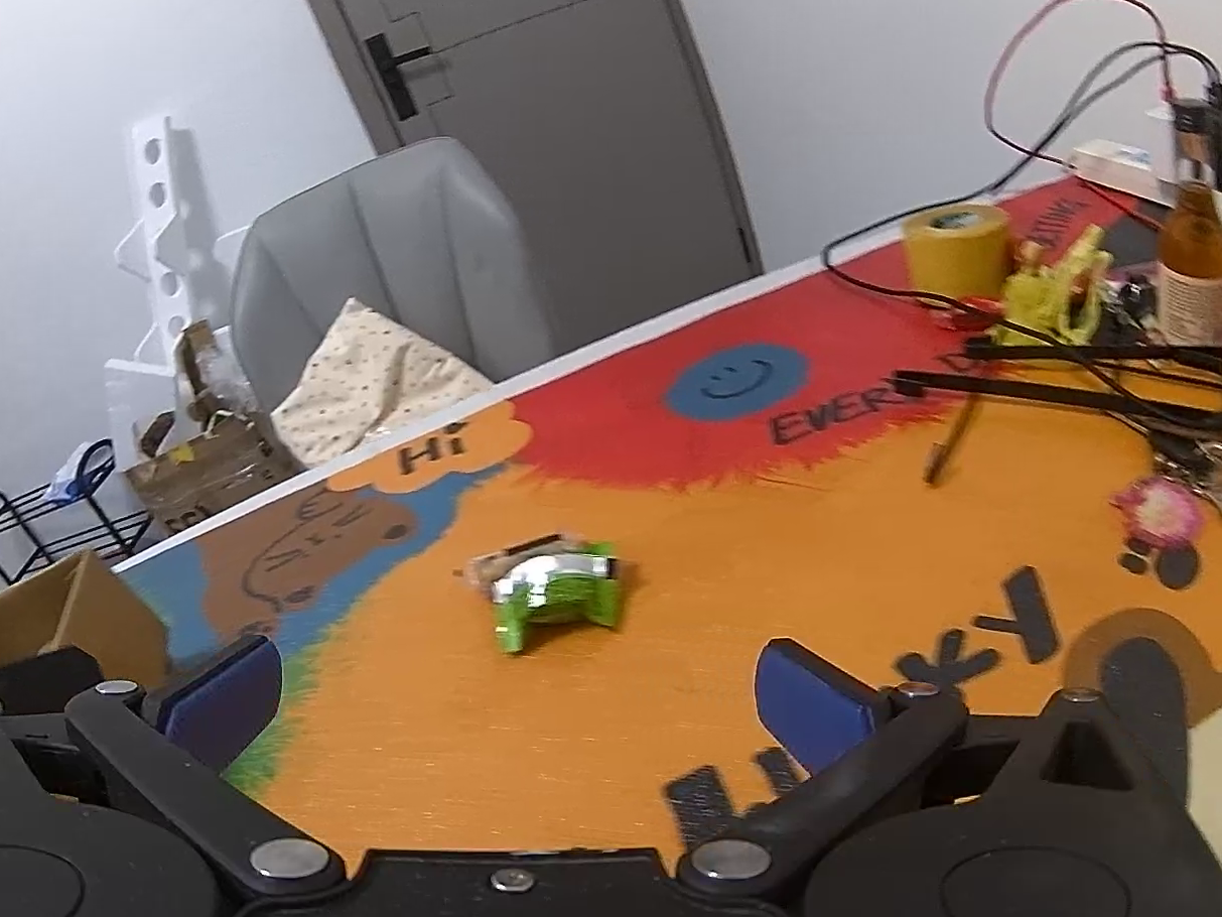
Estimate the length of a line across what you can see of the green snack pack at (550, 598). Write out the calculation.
True span ~ 5.9 cm
Edge pixels: (496, 613), (618, 580)
Apparent span = sqrt((618 - 496)**2 + (613 - 580)**2) = 126 px
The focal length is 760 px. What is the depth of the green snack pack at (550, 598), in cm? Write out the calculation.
Depth = focal length * true span / apparent span = 760 * 5.9 / 126 = 35.6 cm
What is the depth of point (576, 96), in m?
1.80
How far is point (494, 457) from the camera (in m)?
0.51
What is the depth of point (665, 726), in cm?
28.2
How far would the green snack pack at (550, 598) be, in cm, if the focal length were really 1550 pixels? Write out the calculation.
Depth = focal length * true span / apparent span = 1550 * 5.9 / 126 = 72.6 cm
